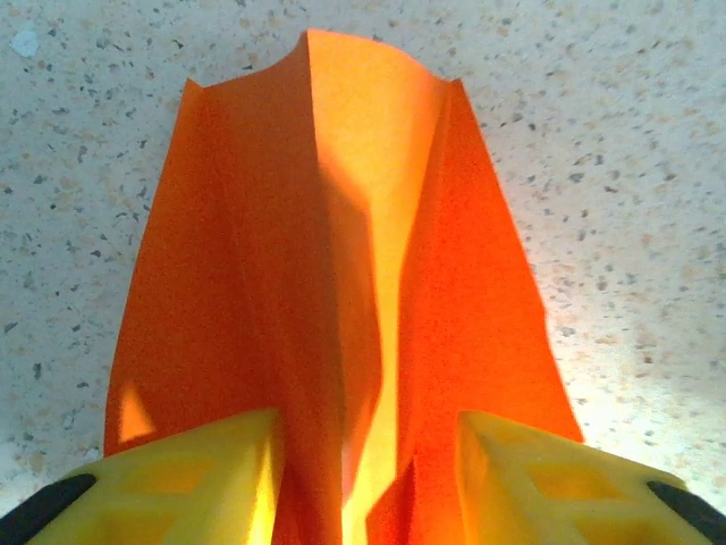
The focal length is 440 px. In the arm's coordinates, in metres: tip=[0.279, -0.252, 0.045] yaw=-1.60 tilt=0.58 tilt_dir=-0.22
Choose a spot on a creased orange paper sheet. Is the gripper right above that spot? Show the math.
Creased orange paper sheet: at (331, 275)
Where the gripper would land: (367, 430)
Gap right in the image ≈ -0.008 m
Gap up in the image ≈ 0.034 m
Image right, in the arm's axes = (cos(yaw), sin(yaw)) = (cos(-1.60), sin(-1.60)) = (-0.029, -1.000)
Image up, in the arm's axes = (-sin(yaw), cos(yaw)) = (1.000, -0.029)
Move = gap right × image right + gap up × image up = -0.008 × (-0.029, -1.000) + 0.034 × (1.000, -0.029) = (0.034, 0.007) m
Target = tip + move = (0.279, -0.252) + (0.034, 0.007) = (0.313, -0.245) m
Length of the move = √(0.034² + 0.007²) = 0.035 m
Lined up (within 0.02 m)? 0.035 ≥ 0.02, so no
